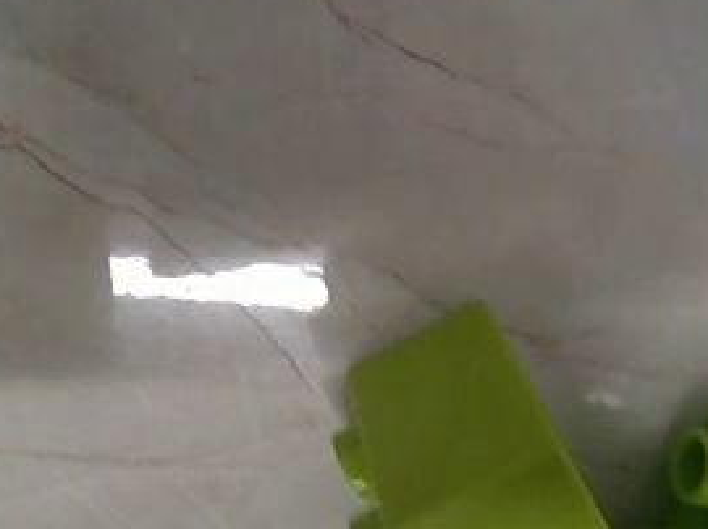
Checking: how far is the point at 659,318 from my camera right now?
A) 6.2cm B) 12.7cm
B
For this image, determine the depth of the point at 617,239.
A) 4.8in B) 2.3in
A
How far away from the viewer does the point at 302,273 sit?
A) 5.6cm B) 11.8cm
B
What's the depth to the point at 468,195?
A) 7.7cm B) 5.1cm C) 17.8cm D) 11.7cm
D
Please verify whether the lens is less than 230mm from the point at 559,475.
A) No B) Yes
B
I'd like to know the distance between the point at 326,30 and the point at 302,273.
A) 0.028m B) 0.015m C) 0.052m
A
